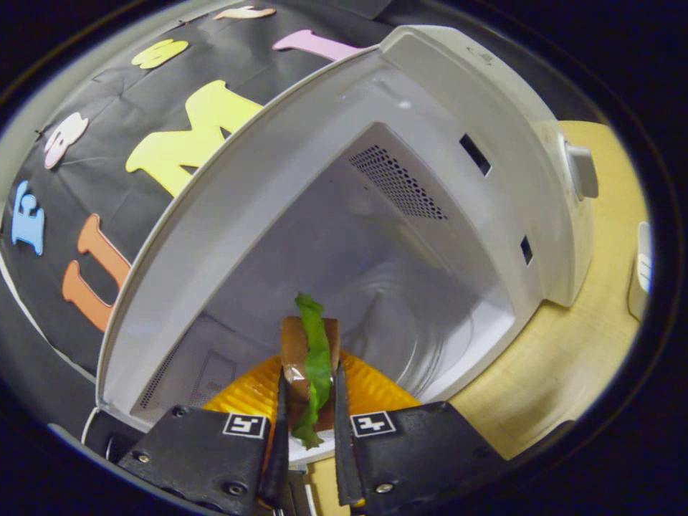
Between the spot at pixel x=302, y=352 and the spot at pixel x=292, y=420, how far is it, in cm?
Approximately 4.2cm.

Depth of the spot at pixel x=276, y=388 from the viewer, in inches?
Roughly 3.5in.

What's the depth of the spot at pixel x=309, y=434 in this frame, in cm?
Approximately 8.1cm.

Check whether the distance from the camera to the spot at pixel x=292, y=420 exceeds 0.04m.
yes

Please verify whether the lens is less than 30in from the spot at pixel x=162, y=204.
yes

